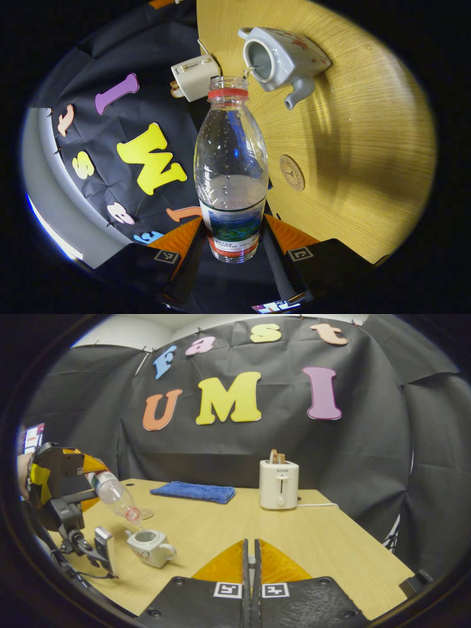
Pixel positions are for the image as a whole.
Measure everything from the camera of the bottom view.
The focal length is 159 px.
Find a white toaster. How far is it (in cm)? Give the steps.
Pixel: (279, 484)
Endpoints: (259, 483), (297, 484)
Size in the image = √((297 − 259)² + (484 − 483)²) = 38 px
Physical size ≈ 12.5 cm
Distance = focal length × physical size / size in the image = 159 × 12.5 / 38 = 52.3 cm
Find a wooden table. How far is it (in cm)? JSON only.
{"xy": [332, 546], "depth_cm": 26.9}
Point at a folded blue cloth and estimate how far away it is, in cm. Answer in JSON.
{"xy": [195, 492], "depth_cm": 60.9}
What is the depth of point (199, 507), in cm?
52.0
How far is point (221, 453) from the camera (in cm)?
77.2
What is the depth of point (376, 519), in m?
0.575
